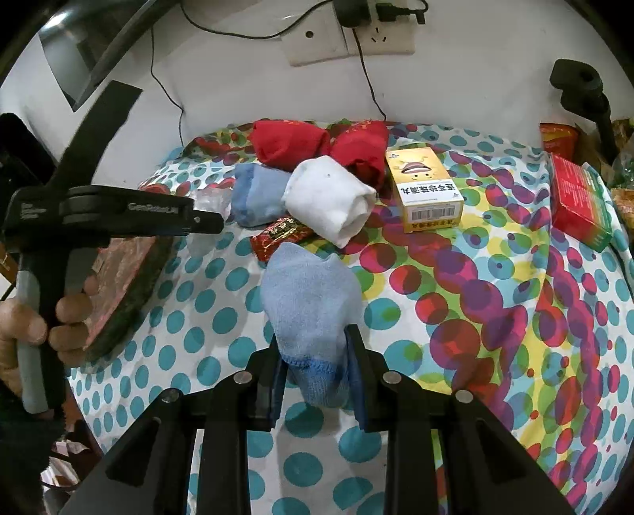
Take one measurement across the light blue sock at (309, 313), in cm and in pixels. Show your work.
Physical span ≈ 6.2 cm
Endpoints: (298, 387), (318, 256)
Apparent span = √((318 - 298)² + (387 - 256)²) = 133 px
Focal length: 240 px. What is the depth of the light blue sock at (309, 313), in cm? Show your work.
Depth = focal length × physical span / apparent span = 240 × 6.2 / 133 = 11.2 cm
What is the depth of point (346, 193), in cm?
15.5
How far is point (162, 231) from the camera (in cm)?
12.4
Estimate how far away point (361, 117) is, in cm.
30.1
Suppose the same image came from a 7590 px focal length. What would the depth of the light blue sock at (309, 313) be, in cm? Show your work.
Depth = focal length × physical span / apparent span = 7590 × 6.2 / 133 = 353.8 cm
